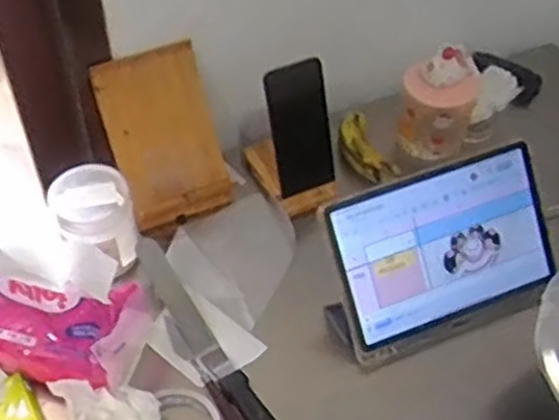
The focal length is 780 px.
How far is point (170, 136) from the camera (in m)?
0.927
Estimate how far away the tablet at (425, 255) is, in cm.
85.3
